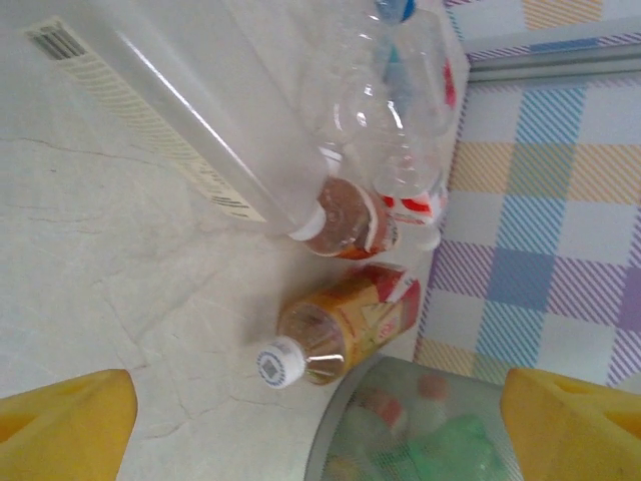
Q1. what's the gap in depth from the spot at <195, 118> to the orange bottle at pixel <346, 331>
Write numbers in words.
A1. twelve centimetres

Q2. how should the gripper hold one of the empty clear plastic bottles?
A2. Gently, so it doesn't crush

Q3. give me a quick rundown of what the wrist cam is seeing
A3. Several plastic bottles, some clear and some with amber or brown contents, are lying on a pale veined surface. A mesh bin with more items inside is at the bottom, and a checked pastel cloth or covering is on the right. Yellow gripper fingers show at both lower corners.

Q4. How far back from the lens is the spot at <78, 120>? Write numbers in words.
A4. seventeen centimetres

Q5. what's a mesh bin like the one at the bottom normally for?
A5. It's normally used to hold rubbish or other loose items.

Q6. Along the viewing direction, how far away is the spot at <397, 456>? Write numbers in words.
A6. thirty-six centimetres

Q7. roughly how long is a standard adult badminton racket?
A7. About 67 cm

